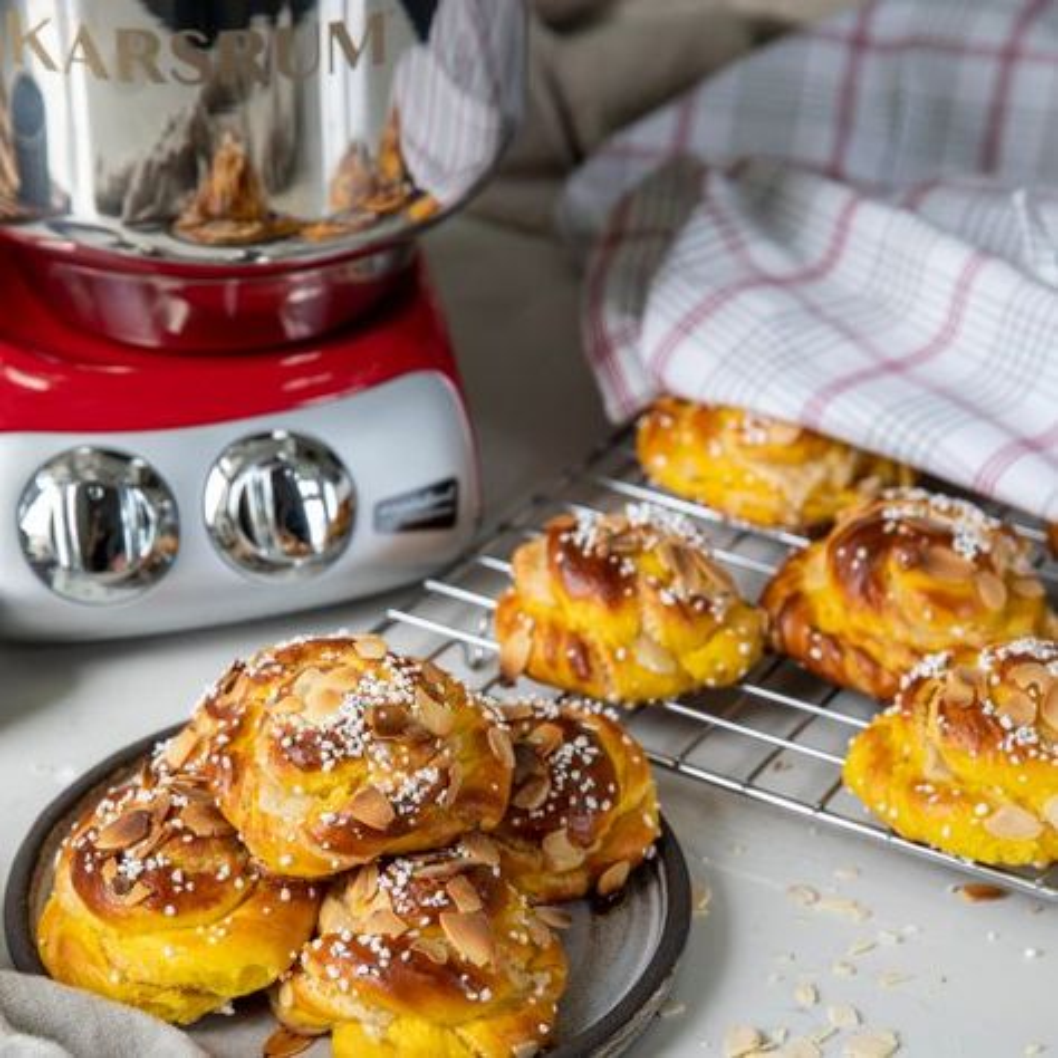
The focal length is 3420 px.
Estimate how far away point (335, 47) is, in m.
1.099
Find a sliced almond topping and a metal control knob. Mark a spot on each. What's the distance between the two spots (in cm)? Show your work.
Sliced almond topping: at (1014, 824), depth ~ 105.1 cm
Metal control knob: at (99, 525), depth ~ 115.6 cm
Gap across the image ~ 30.8 cm
Depth gap = 115.6 - 105.1 = 10.5 cm
Total distance = sqrt(gap across the image**2 + depth gap**2) = sqrt(30.8**2 + 10.5**2) = 32.5 cm
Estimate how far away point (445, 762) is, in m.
0.997
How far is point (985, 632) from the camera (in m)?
1.138
